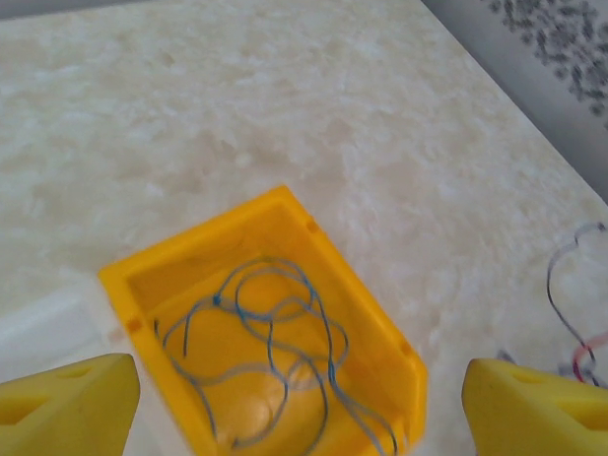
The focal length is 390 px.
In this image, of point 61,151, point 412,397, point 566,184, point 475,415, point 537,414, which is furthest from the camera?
point 566,184

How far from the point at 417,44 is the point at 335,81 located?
0.480 feet

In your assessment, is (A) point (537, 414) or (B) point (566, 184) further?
(B) point (566, 184)

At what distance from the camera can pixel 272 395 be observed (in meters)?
0.26

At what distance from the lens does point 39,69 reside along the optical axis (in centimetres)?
32.7

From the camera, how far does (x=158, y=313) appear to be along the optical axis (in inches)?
10.26

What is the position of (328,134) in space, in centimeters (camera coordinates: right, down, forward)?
(2.4, -9.1, 38.0)

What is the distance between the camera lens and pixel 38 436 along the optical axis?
2.36 inches

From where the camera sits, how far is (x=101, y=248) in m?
0.27

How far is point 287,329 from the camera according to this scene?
28.0 cm

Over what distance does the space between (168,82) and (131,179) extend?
111mm

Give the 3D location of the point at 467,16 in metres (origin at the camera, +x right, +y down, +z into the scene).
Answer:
(0.220, -0.285, 0.524)

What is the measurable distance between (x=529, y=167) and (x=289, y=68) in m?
0.29

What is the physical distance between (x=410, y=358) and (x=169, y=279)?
148 mm

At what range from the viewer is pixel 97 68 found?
1.123ft

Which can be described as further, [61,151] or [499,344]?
[499,344]

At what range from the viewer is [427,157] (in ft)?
1.32

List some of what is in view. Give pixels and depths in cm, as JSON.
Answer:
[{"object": "yellow bin", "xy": [206, 240], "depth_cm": 22.1}]
